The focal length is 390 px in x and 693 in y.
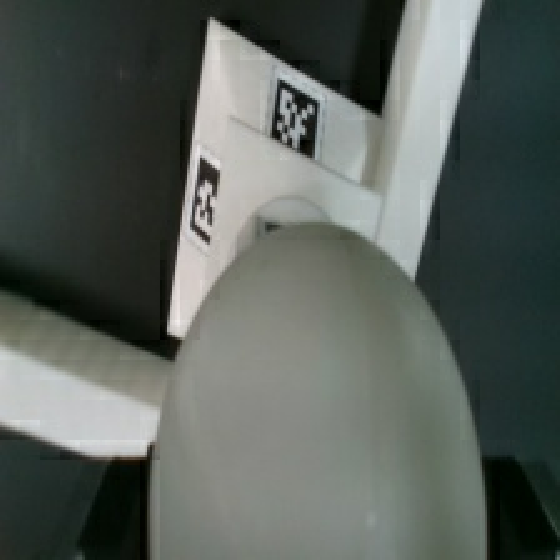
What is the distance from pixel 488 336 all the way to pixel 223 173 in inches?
6.50

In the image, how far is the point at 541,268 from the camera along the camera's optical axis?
0.712 feet

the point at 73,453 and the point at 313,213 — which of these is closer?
the point at 313,213

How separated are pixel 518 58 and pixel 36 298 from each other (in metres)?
0.248

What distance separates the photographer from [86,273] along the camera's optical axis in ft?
0.646

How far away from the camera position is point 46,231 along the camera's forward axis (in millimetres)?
192

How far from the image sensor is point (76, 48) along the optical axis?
0.588ft

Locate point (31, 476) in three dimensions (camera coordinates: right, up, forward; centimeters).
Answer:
(-13.6, -6.1, 21.3)

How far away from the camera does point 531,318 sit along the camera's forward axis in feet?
0.727

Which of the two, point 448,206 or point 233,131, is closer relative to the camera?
point 233,131

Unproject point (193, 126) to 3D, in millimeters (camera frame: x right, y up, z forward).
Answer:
(-43, 40, 189)

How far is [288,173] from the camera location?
0.449ft

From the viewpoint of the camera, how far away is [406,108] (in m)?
0.171

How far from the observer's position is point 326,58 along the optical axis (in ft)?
0.621

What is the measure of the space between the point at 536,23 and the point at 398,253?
3.85 inches

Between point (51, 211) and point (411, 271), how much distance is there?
171 mm
